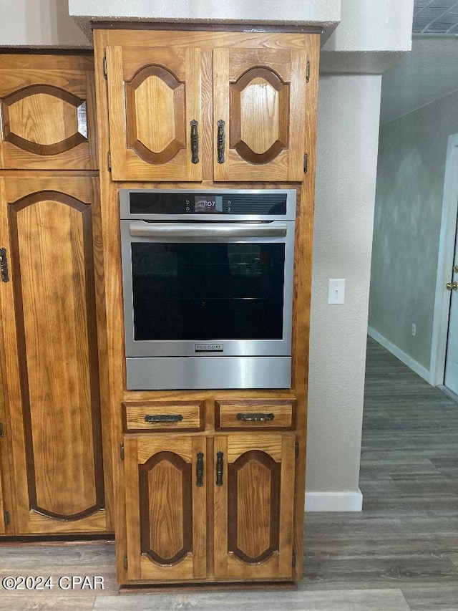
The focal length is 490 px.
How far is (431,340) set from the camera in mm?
4492

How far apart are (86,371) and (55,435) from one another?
34cm

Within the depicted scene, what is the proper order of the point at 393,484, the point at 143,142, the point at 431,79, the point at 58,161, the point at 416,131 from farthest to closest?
the point at 416,131
the point at 431,79
the point at 393,484
the point at 58,161
the point at 143,142

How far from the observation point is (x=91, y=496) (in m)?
2.31

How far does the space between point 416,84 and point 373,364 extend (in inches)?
104

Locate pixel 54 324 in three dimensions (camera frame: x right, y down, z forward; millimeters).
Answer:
(-773, 86, 2178)

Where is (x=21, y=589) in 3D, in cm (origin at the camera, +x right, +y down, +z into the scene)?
(-89, 122, 211)

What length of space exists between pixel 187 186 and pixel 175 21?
536mm

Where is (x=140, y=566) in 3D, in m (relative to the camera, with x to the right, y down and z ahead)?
(-0.37, 1.08, 2.03)

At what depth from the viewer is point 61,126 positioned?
6.65 feet

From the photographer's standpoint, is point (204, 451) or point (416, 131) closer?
point (204, 451)

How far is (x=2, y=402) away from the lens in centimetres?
221

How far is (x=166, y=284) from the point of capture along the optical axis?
72.2 inches

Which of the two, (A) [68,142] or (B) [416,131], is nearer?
(A) [68,142]

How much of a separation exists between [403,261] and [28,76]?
415 centimetres

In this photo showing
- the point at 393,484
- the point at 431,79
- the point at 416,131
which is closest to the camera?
the point at 393,484

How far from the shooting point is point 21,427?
87.7 inches

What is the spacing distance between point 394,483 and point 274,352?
154 cm

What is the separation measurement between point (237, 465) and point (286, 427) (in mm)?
251

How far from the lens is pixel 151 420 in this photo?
75.1 inches

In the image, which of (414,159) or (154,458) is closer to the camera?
(154,458)

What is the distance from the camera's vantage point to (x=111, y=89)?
168 cm

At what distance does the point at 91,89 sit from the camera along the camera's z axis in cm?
201
